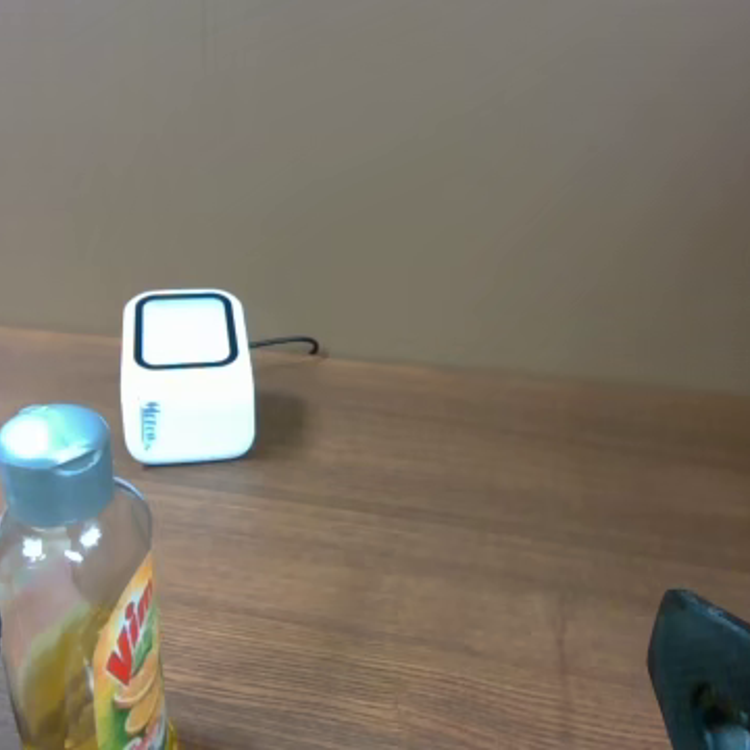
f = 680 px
I need to center on the white scanner. Shift left or right?
(1) left
(2) right

(1) left

Tell me whether the jaws would still fall short of the white scanner once pushed 20 cm along their axis.
(1) Yes
(2) No

(1) Yes

